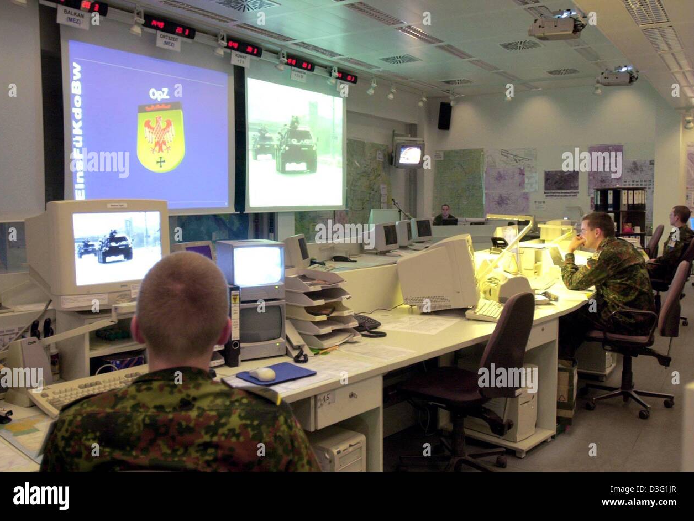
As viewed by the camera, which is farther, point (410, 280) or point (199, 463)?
point (410, 280)

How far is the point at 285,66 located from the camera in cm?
672

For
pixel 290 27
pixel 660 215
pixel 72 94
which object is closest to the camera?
pixel 72 94

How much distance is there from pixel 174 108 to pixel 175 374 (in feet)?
15.9

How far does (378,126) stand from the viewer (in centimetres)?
896

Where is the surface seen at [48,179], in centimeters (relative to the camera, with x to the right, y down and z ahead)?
(-243, -66, 476)

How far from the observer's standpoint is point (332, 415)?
2.30m

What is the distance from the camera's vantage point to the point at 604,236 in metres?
4.25

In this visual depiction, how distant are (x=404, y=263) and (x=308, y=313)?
0.96 meters

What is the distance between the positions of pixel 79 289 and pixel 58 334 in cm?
22

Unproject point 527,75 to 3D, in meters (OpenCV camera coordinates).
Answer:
(2.54, -2.60, 8.23)

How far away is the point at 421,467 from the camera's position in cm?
314

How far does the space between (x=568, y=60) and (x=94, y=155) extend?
5662 millimetres

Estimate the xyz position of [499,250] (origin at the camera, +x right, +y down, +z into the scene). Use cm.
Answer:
(121, -8, 465)

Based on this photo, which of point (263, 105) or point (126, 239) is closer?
point (126, 239)

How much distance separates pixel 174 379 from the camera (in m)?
1.19

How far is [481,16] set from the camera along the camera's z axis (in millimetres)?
5532

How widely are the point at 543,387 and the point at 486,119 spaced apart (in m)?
6.88

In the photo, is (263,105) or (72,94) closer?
(72,94)

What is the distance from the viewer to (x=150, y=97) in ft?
17.5

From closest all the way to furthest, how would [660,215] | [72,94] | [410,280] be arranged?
[410,280]
[72,94]
[660,215]

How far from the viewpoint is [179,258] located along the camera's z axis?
128 cm

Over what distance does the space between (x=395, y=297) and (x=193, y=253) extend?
8.52 feet
